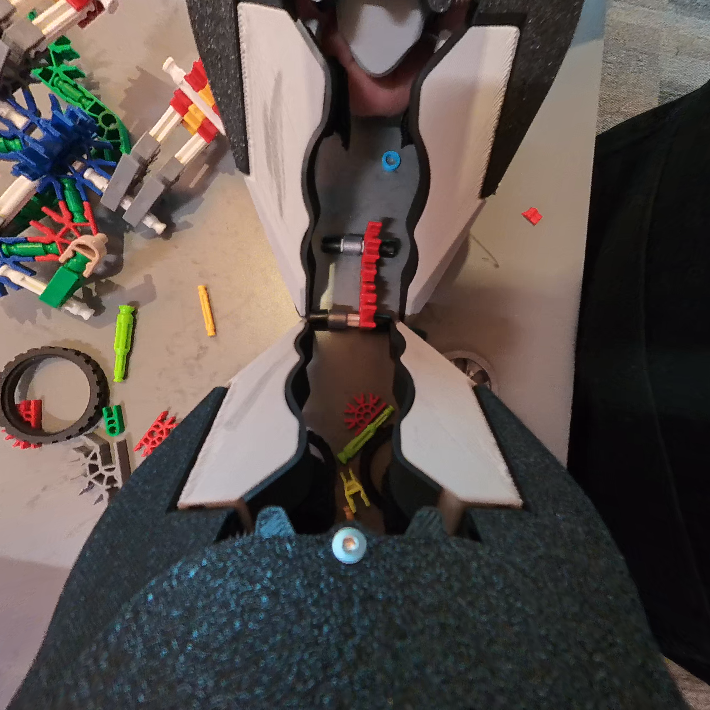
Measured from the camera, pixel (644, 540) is 12.8 centimeters away.
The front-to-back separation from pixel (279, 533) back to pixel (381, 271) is 10.2 centimeters.
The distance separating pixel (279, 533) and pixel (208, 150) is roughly 18.3 centimeters.
